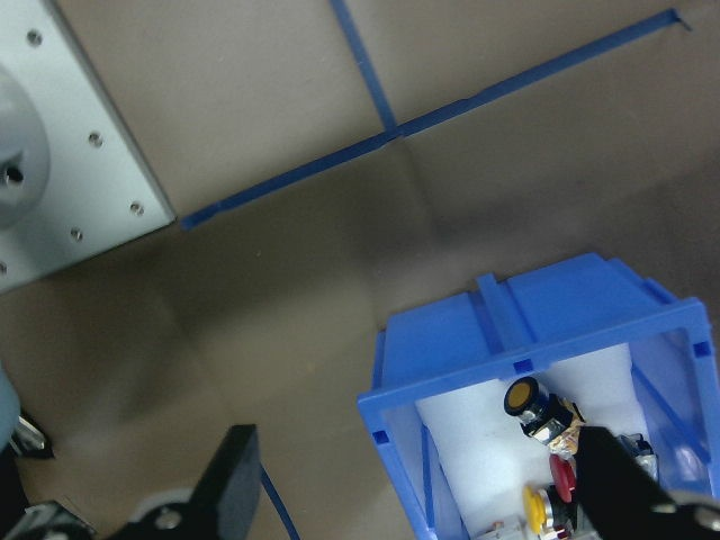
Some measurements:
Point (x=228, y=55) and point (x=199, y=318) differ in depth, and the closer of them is point (x=228, y=55).
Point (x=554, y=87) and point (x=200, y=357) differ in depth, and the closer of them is point (x=554, y=87).
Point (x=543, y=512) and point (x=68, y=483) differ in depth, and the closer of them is point (x=543, y=512).
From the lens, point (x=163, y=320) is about 457 millimeters away.
